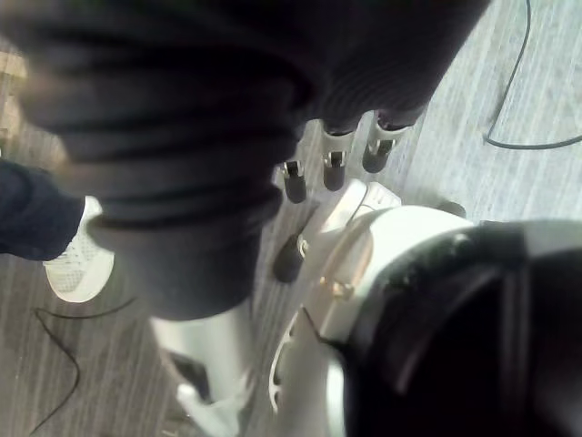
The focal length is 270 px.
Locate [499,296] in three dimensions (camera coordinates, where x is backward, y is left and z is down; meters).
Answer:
(-0.092, -0.073, 0.022)

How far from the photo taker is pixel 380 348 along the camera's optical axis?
95mm

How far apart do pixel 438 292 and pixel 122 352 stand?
0.74 metres

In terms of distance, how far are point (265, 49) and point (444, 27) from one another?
0.05 meters

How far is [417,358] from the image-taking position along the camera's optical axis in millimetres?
90

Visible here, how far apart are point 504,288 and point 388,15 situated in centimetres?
9.1

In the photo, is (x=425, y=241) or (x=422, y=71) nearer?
(x=422, y=71)

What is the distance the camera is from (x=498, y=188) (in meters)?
0.62

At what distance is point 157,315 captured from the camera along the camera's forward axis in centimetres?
6.3

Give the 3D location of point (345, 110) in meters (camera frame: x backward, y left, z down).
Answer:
(-0.088, -0.020, -0.039)

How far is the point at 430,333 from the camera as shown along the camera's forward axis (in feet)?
0.30

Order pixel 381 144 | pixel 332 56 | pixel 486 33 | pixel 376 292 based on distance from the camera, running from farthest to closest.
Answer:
pixel 486 33, pixel 381 144, pixel 376 292, pixel 332 56

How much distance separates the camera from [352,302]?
0.349ft

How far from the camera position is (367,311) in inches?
4.06

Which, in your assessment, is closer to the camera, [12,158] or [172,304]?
[172,304]

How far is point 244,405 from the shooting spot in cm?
10.7

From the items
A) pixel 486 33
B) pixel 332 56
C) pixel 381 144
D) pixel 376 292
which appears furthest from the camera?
pixel 486 33

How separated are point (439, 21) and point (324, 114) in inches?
1.38

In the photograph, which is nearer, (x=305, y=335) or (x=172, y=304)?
(x=172, y=304)

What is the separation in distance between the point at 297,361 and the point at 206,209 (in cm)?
7.6

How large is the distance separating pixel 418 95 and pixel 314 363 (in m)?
0.10

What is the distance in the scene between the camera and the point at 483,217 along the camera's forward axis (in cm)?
62.5

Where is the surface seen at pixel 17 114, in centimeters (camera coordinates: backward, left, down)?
(-56.9, 56.4, -24.6)
